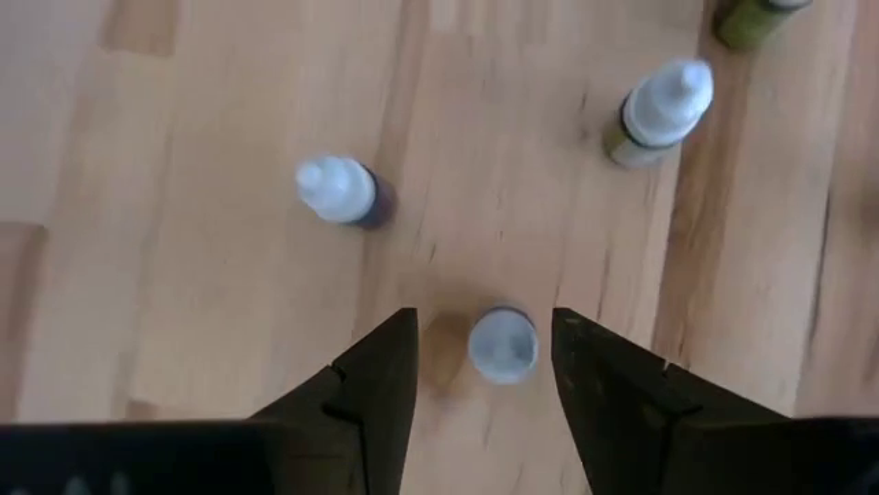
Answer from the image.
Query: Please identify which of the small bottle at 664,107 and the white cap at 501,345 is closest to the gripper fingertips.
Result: the white cap
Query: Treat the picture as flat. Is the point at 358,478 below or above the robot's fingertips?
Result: below
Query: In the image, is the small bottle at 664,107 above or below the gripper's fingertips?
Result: above
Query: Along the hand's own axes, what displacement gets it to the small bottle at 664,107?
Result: 4.0 cm right / 5.0 cm up / 1.2 cm forward
